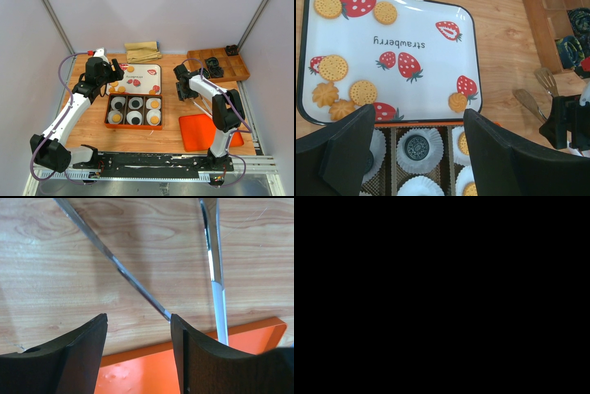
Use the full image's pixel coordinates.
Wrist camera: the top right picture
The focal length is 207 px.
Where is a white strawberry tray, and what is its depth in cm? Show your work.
Position in the image: (427, 69)
Endpoints: (300, 55), (477, 48)
Size in the image = sqrt((477 - 300)**2 + (55 - 48)**2) = 177 px
Physical size ~ 35.8 cm
Depth = focal length * physical size / size in the image = 207 * 35.8 / 177 = 41.9 cm
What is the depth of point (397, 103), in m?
0.395
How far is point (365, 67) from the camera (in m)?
0.389
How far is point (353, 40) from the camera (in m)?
0.393
